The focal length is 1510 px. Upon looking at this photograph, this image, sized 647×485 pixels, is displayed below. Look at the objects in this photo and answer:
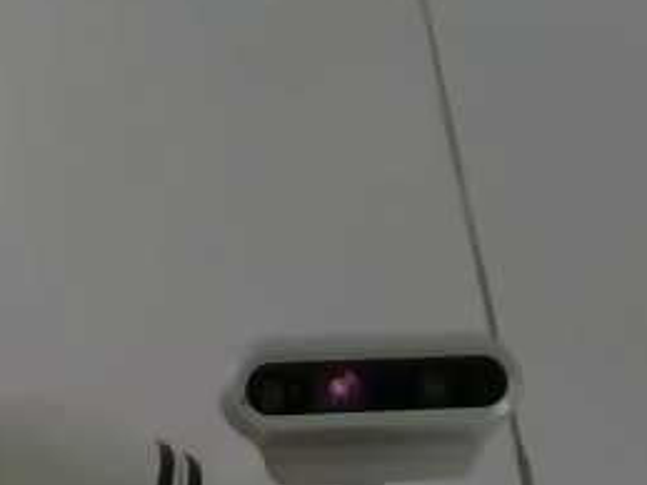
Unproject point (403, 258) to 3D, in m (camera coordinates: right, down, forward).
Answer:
(0.043, 0.009, 0.807)

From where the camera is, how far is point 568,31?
2.627ft

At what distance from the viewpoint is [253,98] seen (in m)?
0.805

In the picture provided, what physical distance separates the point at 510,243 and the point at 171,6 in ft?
0.726

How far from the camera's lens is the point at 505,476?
81.0 centimetres

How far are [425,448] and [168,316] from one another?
1.075ft

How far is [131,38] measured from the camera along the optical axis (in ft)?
2.640

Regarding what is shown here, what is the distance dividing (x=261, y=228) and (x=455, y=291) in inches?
4.29

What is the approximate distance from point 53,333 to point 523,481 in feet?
0.849

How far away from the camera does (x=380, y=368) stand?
48.7 cm

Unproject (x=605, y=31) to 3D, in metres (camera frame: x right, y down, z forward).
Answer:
(0.152, -0.113, 0.801)

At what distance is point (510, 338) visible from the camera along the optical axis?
2.649ft

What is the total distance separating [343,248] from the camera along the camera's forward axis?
0.807 meters

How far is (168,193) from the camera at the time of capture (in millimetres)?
807

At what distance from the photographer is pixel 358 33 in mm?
803

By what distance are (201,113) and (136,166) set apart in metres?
0.044

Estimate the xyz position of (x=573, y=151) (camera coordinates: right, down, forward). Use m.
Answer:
(0.134, -0.049, 0.804)

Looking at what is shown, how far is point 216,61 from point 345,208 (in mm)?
105
